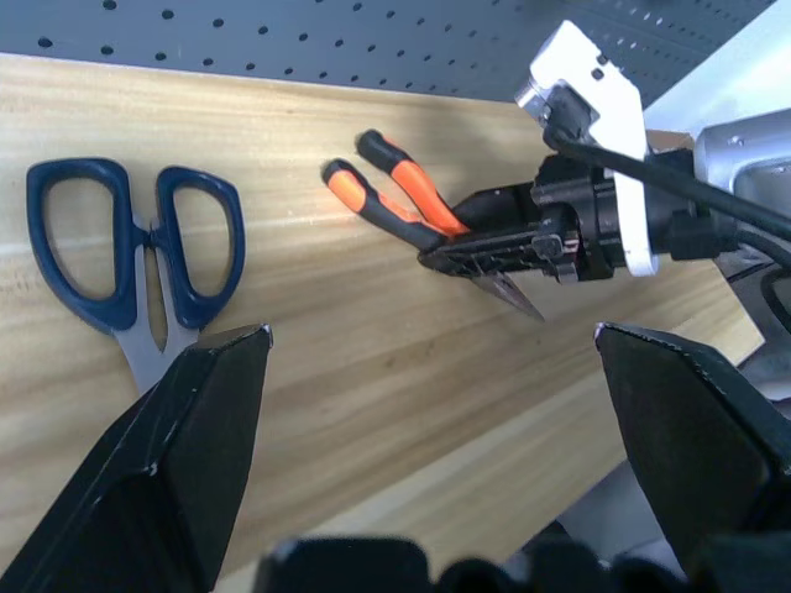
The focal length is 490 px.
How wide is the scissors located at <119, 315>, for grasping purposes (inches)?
3.4 inches
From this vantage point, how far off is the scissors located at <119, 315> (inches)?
7.4 inches
